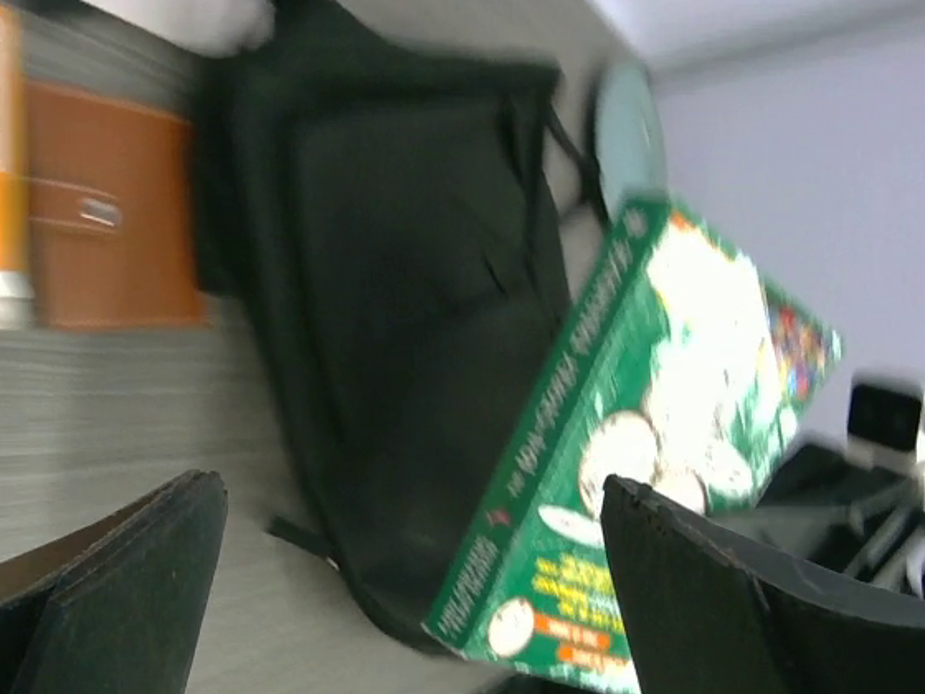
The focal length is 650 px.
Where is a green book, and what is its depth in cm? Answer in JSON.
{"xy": [683, 372], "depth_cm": 27.2}
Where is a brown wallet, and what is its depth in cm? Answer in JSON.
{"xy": [106, 157], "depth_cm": 28.4}
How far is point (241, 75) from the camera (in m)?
0.300
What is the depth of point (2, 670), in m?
0.069
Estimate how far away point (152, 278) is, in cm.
30.4
